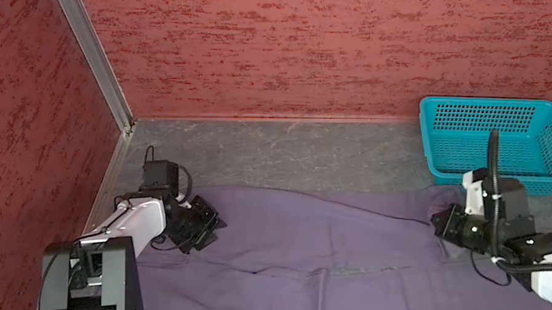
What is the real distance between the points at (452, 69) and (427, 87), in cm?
8.1
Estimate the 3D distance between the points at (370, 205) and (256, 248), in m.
0.289
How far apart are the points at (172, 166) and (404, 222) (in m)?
0.534
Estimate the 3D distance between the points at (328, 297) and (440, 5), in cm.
67.9
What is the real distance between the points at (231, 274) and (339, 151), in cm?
43.4
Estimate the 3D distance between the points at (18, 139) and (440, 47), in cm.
92.2
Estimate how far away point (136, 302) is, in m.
0.517
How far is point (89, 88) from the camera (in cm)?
109.9
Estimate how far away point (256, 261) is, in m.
0.961
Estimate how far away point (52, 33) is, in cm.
94.2
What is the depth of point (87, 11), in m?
1.016
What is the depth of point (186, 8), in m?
1.004
